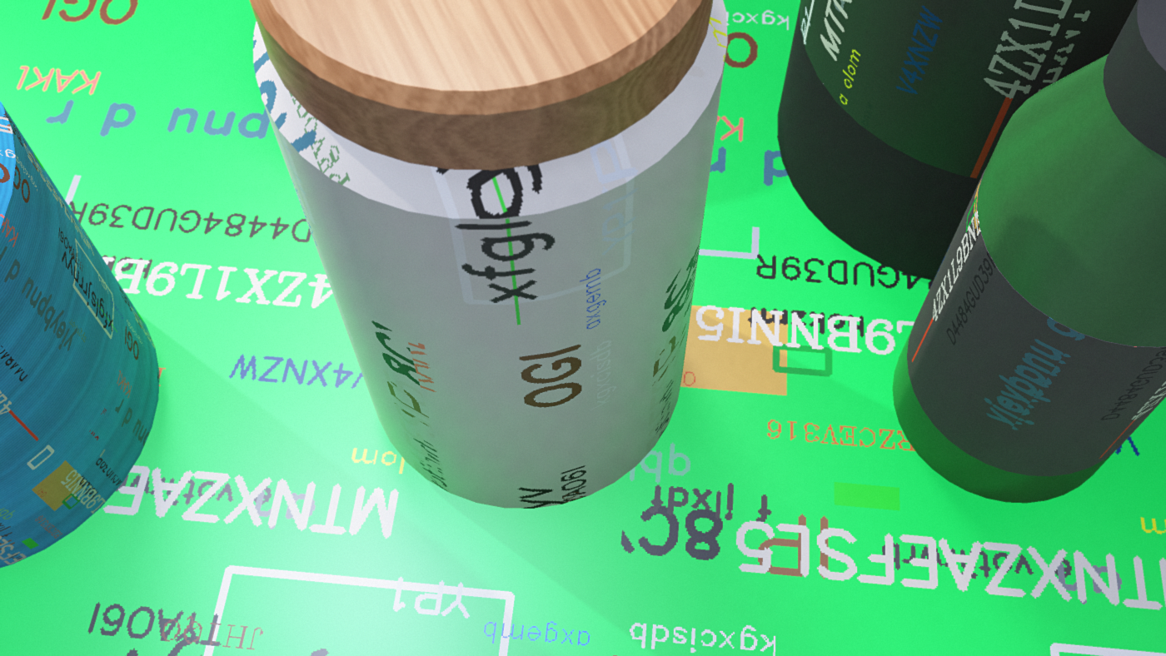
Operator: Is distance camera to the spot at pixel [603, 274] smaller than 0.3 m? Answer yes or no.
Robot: yes
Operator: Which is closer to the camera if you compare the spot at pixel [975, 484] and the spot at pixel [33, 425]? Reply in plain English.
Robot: The closer one is the spot at pixel [33, 425].
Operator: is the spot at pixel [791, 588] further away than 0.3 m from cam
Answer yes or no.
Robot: no
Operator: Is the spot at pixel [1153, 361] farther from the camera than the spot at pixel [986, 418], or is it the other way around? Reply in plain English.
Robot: It would be the spot at pixel [986, 418].
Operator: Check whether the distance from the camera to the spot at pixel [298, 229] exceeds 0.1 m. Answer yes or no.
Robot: yes
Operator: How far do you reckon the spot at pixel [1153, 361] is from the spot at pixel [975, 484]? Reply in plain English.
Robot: approx 0.06 m
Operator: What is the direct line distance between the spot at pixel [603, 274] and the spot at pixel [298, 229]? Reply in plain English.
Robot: I get 0.14 m.
